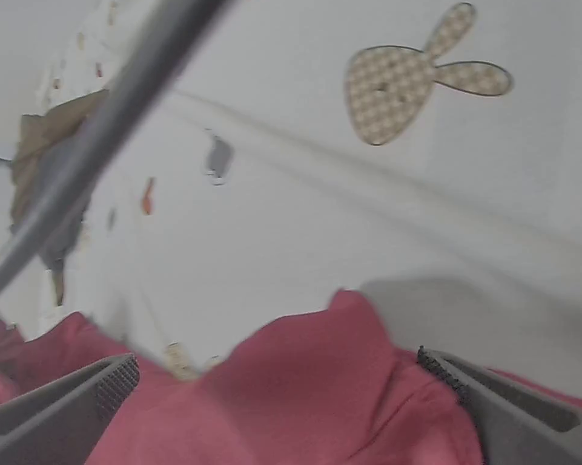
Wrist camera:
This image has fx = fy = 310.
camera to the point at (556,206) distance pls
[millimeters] Estimated at 92 mm.
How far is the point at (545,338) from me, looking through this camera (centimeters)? The camera is 9.0 cm from the point at (545,338).
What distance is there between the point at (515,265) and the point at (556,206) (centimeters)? Roughly 2.6 cm in a straight line.
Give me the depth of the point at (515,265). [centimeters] The camera is 10.0 cm from the point at (515,265).
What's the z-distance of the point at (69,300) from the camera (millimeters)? Maybe 567 mm.
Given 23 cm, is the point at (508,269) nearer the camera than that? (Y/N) Y
